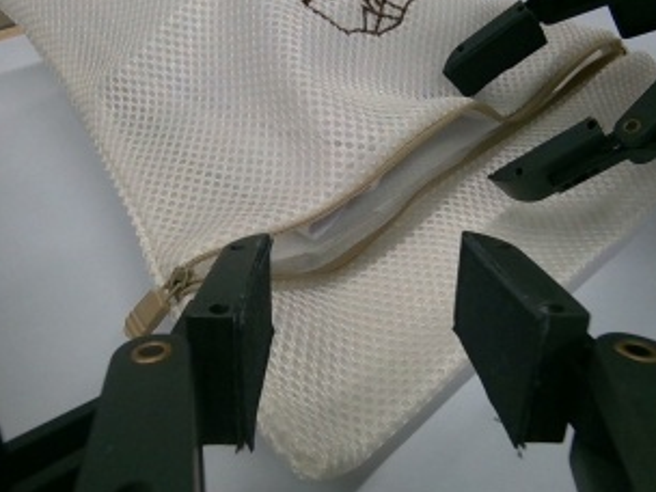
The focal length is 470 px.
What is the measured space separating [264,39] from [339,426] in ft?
0.488

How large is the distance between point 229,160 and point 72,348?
8.8 cm

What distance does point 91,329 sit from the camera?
0.548 feet

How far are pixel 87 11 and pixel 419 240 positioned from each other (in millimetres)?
195

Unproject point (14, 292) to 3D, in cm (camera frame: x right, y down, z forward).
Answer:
(-12.4, 1.8, 18.0)

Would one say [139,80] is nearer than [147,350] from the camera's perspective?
No

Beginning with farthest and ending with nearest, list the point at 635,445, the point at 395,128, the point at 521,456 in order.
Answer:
the point at 395,128
the point at 521,456
the point at 635,445

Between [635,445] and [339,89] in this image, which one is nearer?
[635,445]

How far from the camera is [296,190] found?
165 mm

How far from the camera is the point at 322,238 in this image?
17.0cm

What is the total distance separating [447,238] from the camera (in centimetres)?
18.6

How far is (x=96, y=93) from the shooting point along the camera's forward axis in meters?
0.201

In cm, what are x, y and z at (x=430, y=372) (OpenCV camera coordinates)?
(3.2, 4.0, 15.0)

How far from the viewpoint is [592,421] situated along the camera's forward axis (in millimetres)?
65

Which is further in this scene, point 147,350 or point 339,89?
point 339,89

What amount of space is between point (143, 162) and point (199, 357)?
132mm

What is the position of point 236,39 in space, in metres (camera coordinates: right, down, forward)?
(-0.038, -0.086, 0.193)

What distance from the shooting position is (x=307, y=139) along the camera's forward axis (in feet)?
0.559

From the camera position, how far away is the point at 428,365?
151 millimetres

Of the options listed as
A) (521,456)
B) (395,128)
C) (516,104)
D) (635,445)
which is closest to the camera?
(635,445)

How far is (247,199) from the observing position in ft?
0.549

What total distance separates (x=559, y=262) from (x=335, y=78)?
112mm

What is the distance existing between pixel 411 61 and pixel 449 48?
2.1 cm
